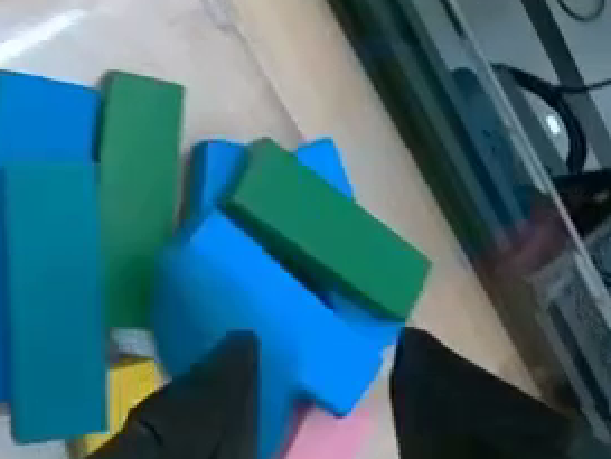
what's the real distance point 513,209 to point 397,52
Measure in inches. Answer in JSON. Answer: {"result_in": 2.9}
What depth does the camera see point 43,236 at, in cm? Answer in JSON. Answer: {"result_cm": 18.4}
